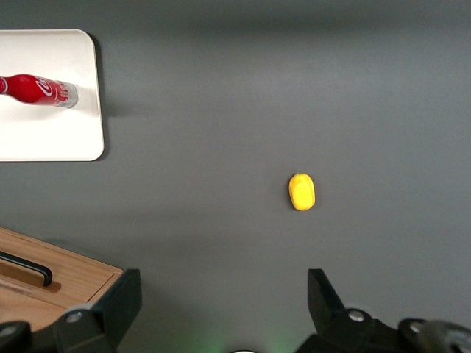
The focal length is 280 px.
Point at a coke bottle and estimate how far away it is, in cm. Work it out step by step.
Pixel: (28, 88)
Edges: (35, 104), (41, 77)
Size in pixels = sqrt((41 - 35)^2 + (104 - 77)^2) = 28 px
Real size ≈ 4.8 cm
Depth = focal length * real size / size in pixels = 280 * 4.8 / 28 = 48.0 cm
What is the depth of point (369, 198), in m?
0.623
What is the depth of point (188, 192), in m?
0.629
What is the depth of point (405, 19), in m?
0.554
